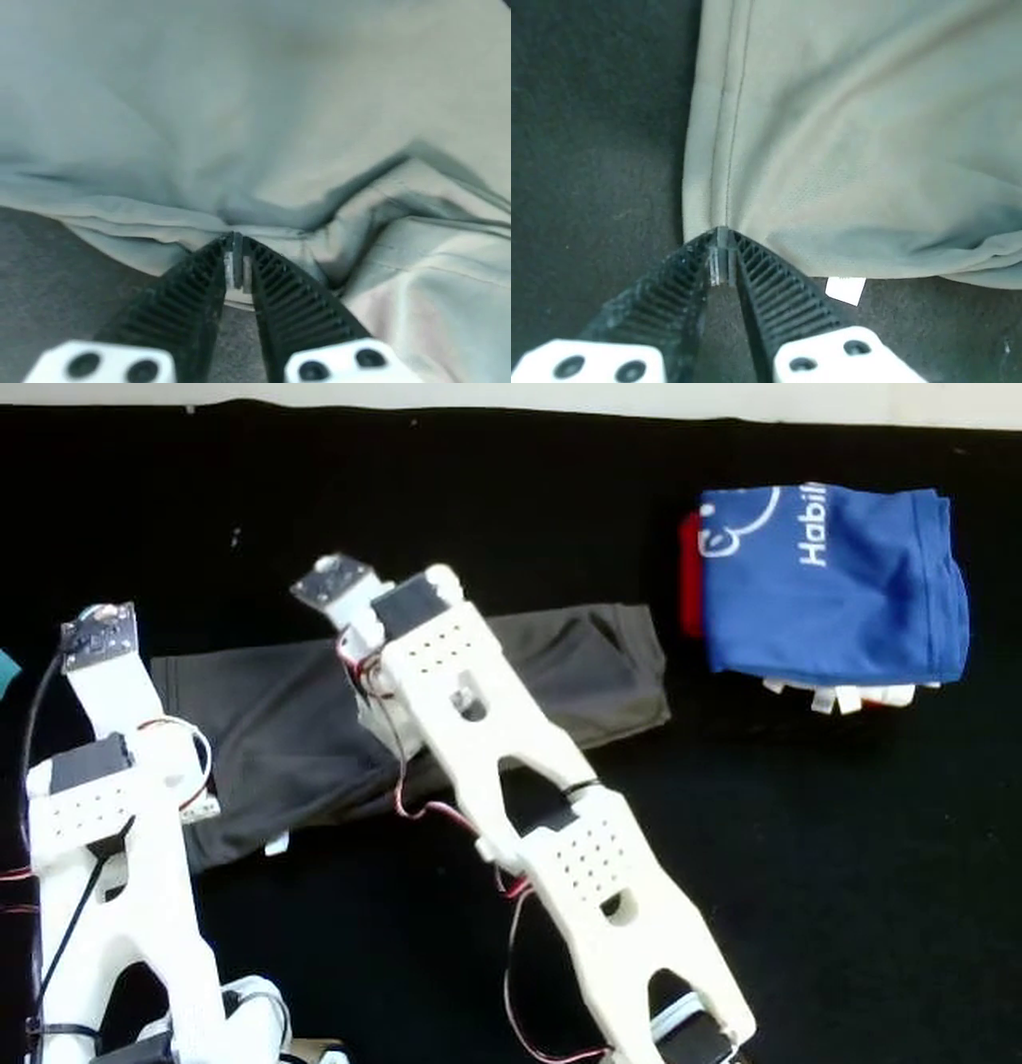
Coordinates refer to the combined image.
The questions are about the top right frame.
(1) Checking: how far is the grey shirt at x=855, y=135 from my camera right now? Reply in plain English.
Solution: The camera is 153 millimeters from the grey shirt at x=855, y=135.
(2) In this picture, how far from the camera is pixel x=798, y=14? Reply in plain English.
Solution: The depth is 153 millimeters.
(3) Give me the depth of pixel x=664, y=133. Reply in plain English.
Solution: Depth: 180 millimeters.
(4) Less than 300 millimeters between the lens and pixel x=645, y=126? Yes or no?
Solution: Yes
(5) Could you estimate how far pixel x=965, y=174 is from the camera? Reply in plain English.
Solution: About 154 millimeters.
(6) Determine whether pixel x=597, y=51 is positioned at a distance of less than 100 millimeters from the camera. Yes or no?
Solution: No
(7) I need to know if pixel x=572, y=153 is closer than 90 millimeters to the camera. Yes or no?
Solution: No
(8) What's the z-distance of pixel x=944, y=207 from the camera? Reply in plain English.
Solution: Around 155 millimeters.
